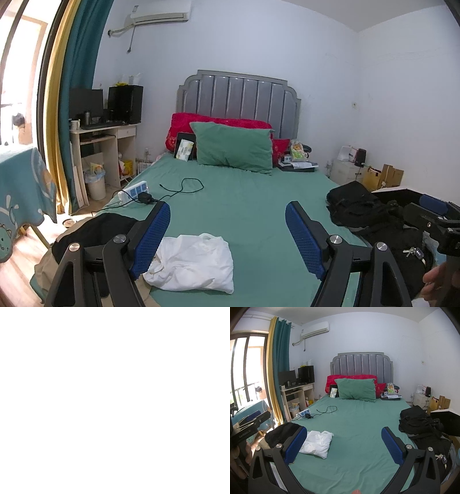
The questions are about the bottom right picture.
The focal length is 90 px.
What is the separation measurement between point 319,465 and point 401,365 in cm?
227.3

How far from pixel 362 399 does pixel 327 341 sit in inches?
67.17

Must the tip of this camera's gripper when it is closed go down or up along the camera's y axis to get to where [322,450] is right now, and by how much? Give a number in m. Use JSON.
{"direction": "down", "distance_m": 0.243}

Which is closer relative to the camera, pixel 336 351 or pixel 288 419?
pixel 288 419

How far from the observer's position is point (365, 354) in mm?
1704

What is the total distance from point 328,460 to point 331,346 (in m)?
2.245

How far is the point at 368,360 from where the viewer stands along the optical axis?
173.8cm

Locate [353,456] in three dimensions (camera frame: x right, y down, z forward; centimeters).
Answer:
(5.7, 31.3, 45.3)

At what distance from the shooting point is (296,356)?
202.3 centimetres

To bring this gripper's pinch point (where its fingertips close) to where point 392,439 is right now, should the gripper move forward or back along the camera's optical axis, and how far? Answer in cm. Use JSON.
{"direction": "back", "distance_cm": 4.2}

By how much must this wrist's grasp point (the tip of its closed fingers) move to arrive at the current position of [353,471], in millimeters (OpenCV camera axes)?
(47, 314, 223)

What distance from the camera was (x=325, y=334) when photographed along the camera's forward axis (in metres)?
1.771

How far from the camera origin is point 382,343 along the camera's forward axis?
5.142 ft

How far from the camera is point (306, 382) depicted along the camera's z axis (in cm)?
197.1

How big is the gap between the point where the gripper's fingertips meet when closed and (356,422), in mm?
702

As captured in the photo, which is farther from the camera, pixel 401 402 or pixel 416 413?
pixel 401 402

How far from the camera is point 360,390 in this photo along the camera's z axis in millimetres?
1333

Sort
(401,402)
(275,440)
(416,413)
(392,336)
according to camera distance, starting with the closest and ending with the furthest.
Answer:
1. (275,440)
2. (416,413)
3. (401,402)
4. (392,336)

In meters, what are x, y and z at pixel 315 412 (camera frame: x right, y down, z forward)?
(-0.350, 0.115, 1.059)

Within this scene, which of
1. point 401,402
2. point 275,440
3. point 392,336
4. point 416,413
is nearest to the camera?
point 275,440

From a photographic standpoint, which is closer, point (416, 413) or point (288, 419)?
point (416, 413)

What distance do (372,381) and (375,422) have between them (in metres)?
0.752

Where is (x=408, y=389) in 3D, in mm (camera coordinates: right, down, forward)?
(1598, -324, 1770)

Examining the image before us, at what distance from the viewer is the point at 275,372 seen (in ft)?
4.189

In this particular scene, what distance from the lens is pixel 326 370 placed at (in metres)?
2.080

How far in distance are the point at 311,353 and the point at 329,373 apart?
806mm

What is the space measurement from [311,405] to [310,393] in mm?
1004
